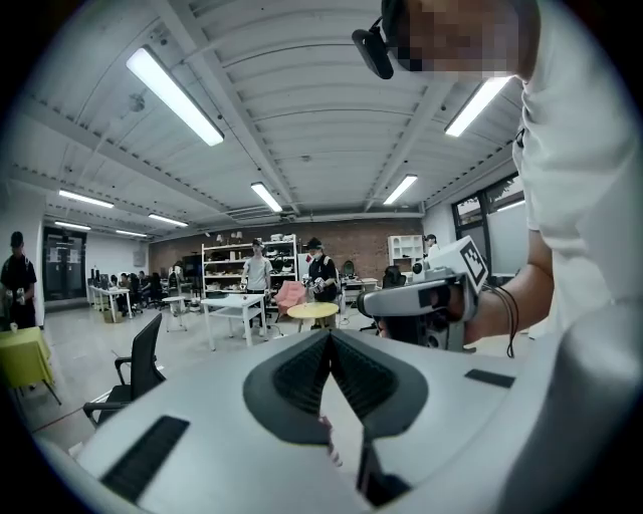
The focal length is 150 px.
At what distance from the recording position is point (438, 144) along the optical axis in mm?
1669

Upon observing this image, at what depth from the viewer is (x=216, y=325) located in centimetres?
266.9

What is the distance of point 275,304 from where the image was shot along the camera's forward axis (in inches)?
149.72

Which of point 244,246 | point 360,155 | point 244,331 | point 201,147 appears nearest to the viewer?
point 201,147

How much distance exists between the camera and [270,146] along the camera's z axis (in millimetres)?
1817

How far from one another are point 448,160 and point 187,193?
5.043 meters

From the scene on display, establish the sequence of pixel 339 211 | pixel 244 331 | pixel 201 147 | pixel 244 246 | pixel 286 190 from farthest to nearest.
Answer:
pixel 339 211 → pixel 244 246 → pixel 286 190 → pixel 244 331 → pixel 201 147

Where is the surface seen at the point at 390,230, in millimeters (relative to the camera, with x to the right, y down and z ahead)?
(2035, -743, 4332)

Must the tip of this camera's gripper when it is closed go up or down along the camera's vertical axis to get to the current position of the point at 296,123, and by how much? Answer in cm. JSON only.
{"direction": "up", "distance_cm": 164.5}

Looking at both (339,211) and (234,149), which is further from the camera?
(339,211)

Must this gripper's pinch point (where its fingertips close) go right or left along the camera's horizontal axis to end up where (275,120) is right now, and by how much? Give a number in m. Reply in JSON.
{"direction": "left", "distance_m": 0.562}

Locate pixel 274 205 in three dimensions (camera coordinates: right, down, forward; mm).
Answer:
(-1027, -1062, 3071)

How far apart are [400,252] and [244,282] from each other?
4.041m

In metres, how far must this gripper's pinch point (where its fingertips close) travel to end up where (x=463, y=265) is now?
0.180

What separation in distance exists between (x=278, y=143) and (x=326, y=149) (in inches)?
27.35

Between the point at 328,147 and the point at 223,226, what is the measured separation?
166.79 inches

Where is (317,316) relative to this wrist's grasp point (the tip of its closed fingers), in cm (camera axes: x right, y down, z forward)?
(-5.7, 56.5, 133.7)

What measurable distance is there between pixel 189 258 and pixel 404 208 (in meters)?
7.197

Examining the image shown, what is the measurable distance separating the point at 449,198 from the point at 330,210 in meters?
3.307

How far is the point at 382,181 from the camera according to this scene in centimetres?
271.2

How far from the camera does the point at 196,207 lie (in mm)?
3284

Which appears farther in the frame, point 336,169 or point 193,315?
point 193,315

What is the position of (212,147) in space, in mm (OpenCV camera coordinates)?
(-1546, -1515, 1573)

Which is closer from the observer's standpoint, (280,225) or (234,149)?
(234,149)

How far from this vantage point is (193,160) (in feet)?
5.548

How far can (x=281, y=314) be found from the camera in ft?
10.995

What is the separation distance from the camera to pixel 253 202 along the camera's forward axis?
365.6 centimetres
